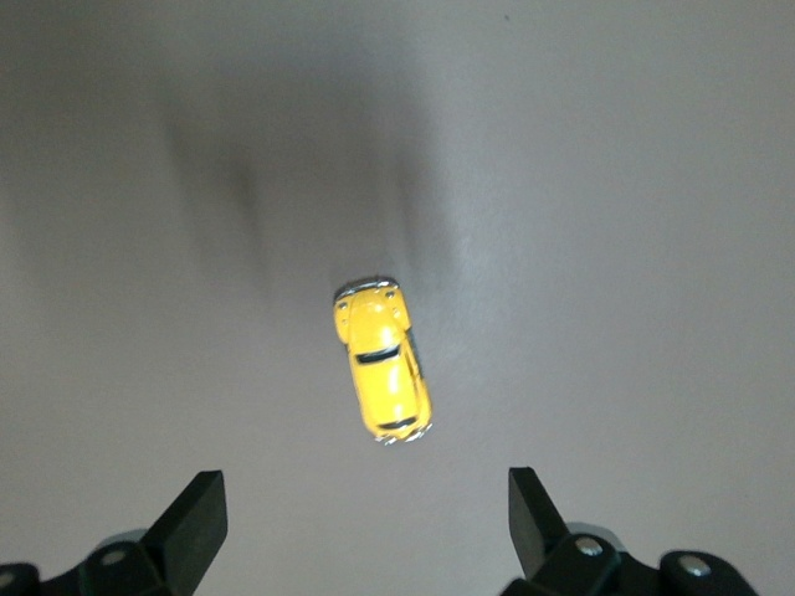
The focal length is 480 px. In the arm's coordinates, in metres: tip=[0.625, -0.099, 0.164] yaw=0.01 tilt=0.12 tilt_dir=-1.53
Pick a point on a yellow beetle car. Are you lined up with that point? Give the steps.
Yellow beetle car: at (370, 313)
Spot straight below the gripper: (378, 354)
Gap right in the picture ~ -0.005 m
Gap up in the picture ~ 0.023 m
Picture right, in the arm's axes = (cos(yaw), sin(yaw)) = (cos(0.01), sin(0.01)) = (1.000, 0.010)
Picture up, in the arm's axes = (-sin(yaw), cos(yaw)) = (-0.010, 1.000)
Move = gap right * picture right + gap up * picture up = -0.005 * (1.000, 0.010) + 0.023 * (-0.010, 1.000) = (-0.005, 0.023) m
New position = tip + move = (0.625, -0.099) + (-0.005, 0.023) = (0.620, -0.076) m
Distance to move = sqrt((-0.005)**2 + 0.023**2) = 0.024 m
Lined up (within 0.02 m)? 0.024 >= 0.02, so no
